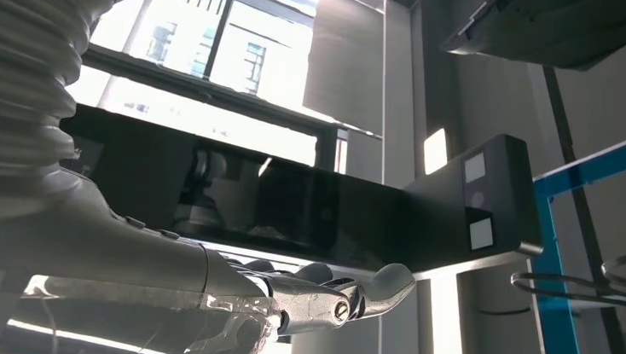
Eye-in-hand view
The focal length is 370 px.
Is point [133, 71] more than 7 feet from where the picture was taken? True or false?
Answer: true
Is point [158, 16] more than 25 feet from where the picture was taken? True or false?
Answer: false
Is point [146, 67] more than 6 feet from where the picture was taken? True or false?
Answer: true
